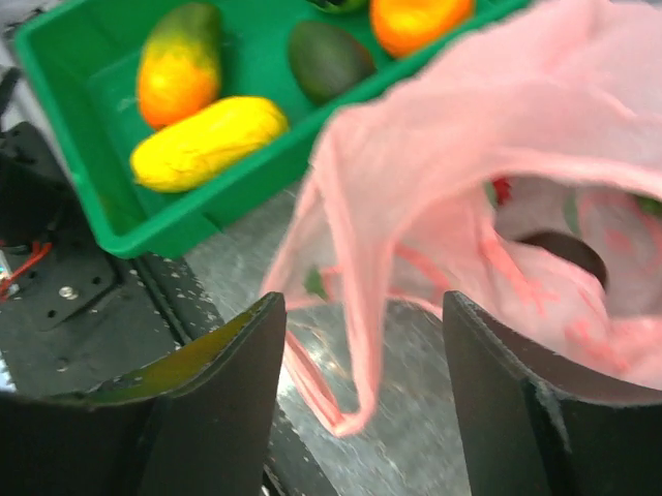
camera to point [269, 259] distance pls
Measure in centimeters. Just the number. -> 33.9
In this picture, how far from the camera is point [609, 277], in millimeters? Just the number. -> 277
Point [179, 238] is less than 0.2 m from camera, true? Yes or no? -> No.
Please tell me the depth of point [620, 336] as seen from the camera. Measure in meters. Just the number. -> 0.242
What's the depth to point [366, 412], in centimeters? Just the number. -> 22.0
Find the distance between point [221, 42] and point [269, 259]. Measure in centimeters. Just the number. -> 22.0
